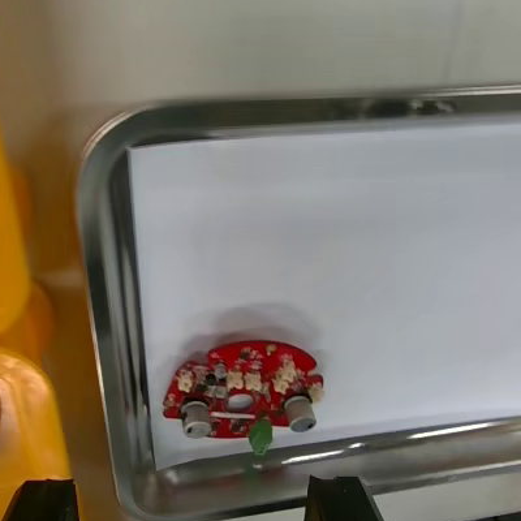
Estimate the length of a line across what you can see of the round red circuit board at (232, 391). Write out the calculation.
Physical span ≈ 9.2 cm
Edges: (163, 407), (317, 372)
Span in the image = √((317 - 163)² + (407 - 372)²) = 158 px
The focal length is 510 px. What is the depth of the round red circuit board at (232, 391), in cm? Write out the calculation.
Distance = focal length × physical span / span in the image = 510 × 9.2 / 158 = 29.7 cm
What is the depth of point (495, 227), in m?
0.284
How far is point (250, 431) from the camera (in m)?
0.320
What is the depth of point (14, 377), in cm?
19.8
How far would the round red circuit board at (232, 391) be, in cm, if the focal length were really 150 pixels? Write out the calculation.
Distance = focal length × physical span / span in the image = 150 × 9.2 / 158 = 8.7 cm
